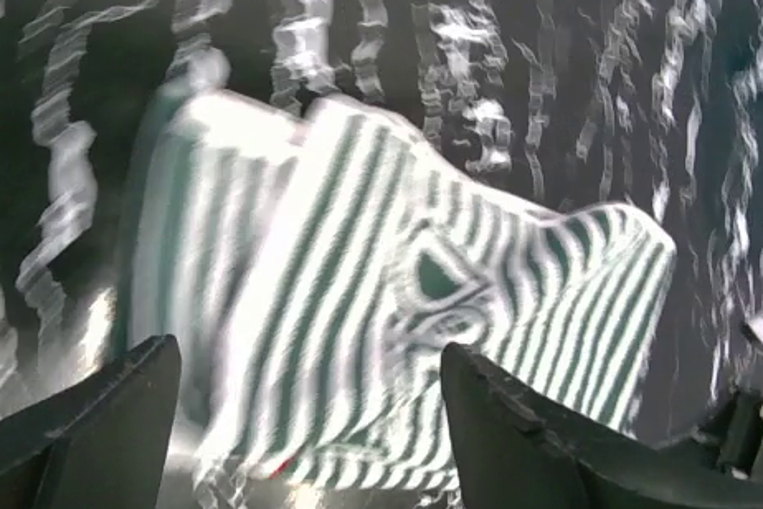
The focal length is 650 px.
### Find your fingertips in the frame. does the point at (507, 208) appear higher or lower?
The point at (507, 208) is higher in the frame.

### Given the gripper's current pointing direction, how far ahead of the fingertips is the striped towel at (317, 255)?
Around 12 cm forward.

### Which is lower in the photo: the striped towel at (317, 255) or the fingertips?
In the photo, the fingertips appear lower than the striped towel at (317, 255).

